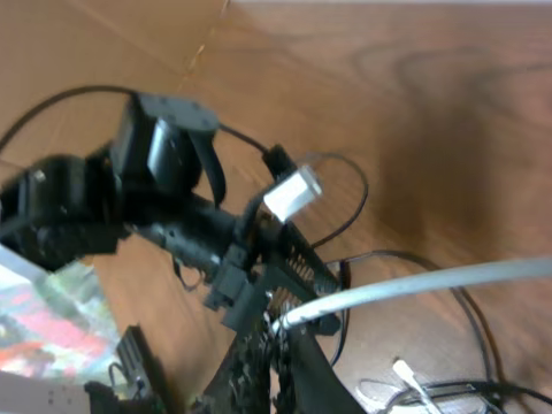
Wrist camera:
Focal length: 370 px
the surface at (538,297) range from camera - 0.337 metres.
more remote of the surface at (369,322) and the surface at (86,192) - The surface at (369,322).
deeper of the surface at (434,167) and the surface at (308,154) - The surface at (308,154).
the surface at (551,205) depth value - 0.350 metres.
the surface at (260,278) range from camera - 0.267 metres.
